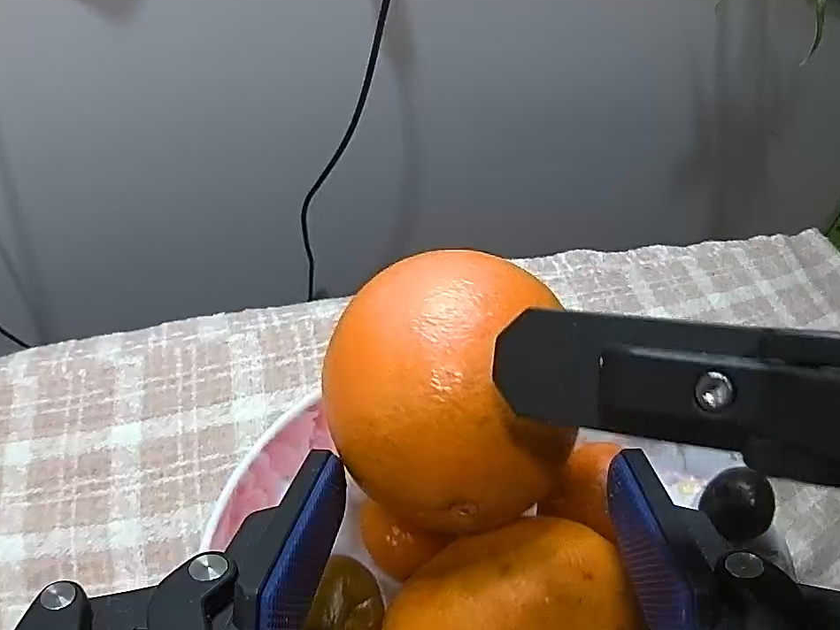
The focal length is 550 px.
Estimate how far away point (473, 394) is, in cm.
9.9
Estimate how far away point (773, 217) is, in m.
0.597
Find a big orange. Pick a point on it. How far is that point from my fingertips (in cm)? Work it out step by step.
Where the fingertips would meet: at (476, 462), depth ≈ 13.1 cm
Big orange: at (421, 425), depth ≈ 9.9 cm
Forward = object depth − fingertip depth = 9.9 − 13.1 = -3.2 cm
Right of the fingertips ≈ -1.0 cm
Down from the fingertips ≈ -1.5 cm
Straight-line distance = √(forward² + right² + down²) = √((-3.2)² + (-1.0)² + (-1.5)²) = 3.7 cm
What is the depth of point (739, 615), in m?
0.064
